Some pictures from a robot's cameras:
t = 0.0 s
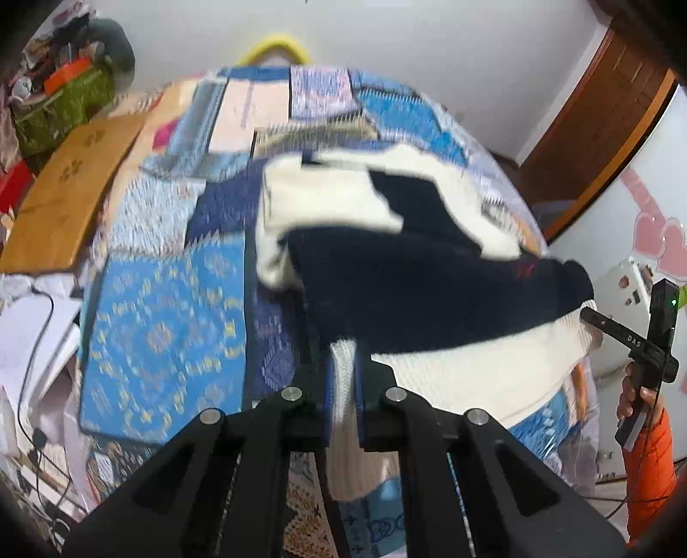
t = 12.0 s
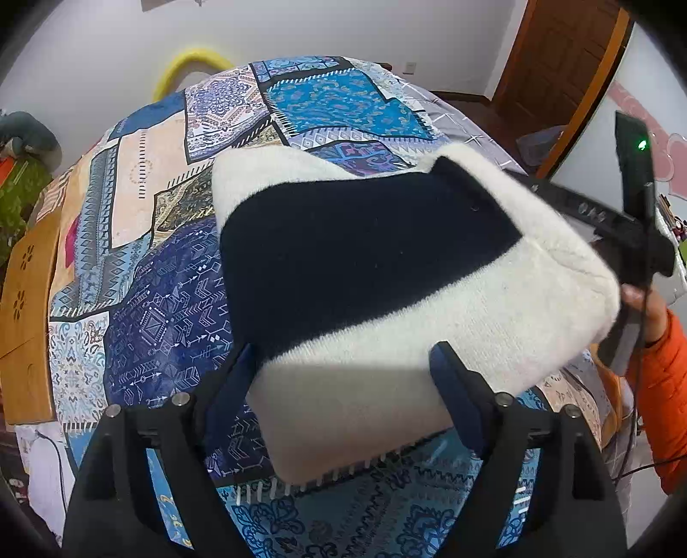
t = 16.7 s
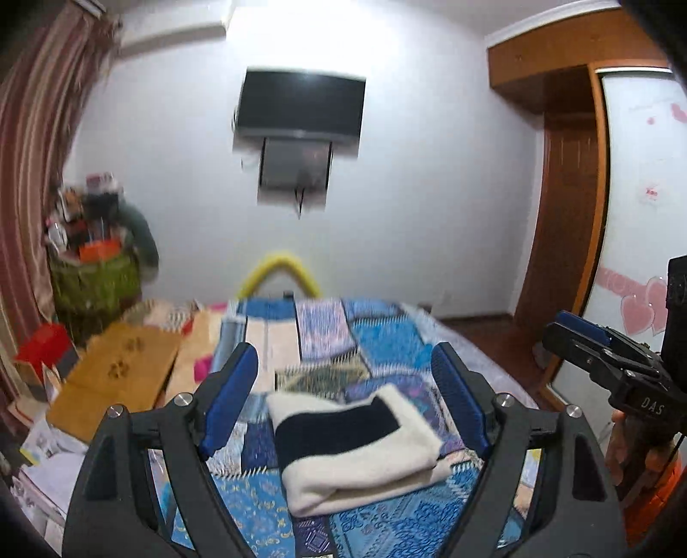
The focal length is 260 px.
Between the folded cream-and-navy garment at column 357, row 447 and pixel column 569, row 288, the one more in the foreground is the folded cream-and-navy garment at column 357, row 447.
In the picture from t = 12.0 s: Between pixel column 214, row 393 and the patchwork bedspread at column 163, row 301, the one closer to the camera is pixel column 214, row 393.
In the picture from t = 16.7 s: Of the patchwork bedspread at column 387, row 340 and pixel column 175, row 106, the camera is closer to the patchwork bedspread at column 387, row 340.
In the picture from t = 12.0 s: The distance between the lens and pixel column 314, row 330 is 11.4 cm.
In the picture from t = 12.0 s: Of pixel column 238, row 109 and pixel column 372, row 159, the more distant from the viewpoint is pixel column 238, row 109.
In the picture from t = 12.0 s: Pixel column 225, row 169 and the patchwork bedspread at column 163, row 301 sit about 12.9 cm from each other.
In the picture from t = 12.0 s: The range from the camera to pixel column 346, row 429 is 10.3 cm.
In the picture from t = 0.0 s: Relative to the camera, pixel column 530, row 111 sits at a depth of 144.7 cm.
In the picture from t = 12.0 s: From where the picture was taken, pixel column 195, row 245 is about 21.8 cm away.
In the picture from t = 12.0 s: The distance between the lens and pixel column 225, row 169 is 17.7 cm.
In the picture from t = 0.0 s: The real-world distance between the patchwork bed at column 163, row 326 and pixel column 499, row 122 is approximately 236.1 cm.
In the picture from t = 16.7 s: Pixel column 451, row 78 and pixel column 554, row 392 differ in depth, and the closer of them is pixel column 554, row 392.
